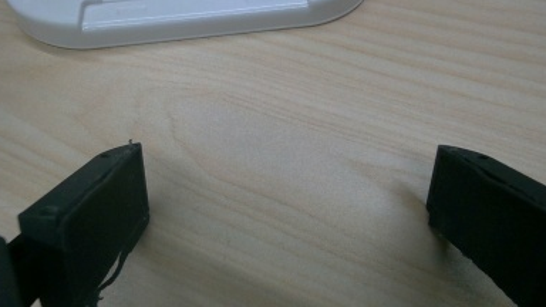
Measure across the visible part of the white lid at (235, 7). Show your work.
True size ≈ 14.4 cm
Endpoints: (12, 7), (356, 7)
Size in the image = 356 − 12 = 344 px
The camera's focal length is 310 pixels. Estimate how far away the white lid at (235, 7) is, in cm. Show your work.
Depth = focal length × true size ÷ size in the image = 310 × 14.4 ÷ 344 = 13.0 cm
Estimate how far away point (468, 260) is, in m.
0.09
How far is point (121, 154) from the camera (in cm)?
7.4
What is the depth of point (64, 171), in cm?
10.5
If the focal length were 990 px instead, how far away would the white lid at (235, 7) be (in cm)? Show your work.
Depth = focal length × true size ÷ size in the image = 990 × 14.4 ÷ 344 = 41.4 cm
